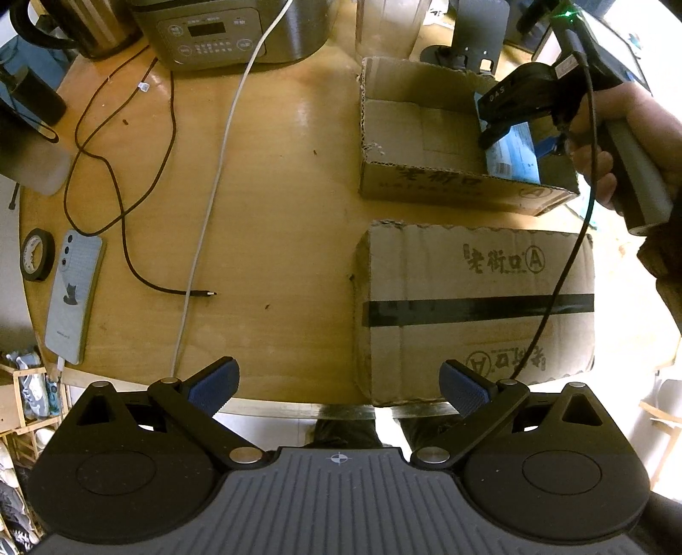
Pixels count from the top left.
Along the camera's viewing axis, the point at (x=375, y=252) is 21.9 cm out.
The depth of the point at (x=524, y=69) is 16.6 cm.
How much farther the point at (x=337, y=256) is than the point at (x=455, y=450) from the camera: 24.4 cm.
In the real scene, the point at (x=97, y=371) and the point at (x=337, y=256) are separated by 30.8 cm, point to point.
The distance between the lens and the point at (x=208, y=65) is 27.5 cm.
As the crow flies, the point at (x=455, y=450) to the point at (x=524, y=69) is 25.6 cm.
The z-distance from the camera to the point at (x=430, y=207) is 31.4 cm.
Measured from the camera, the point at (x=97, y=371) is 28.1 cm away.
